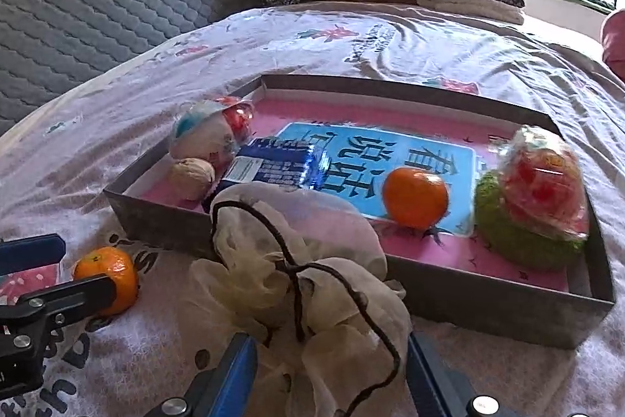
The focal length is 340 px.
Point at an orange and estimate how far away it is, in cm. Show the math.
Position in the image: (413, 196)
Edges: (382, 189), (447, 207)
Size in the image = √((447 - 382)² + (207 - 189)²) = 67 px
Real size ≈ 3.7 cm
Distance = focal length × real size / size in the image = 340 × 3.7 / 67 = 18.8 cm
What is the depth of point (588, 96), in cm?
36.0
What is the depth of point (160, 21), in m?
0.708
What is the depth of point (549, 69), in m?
0.425
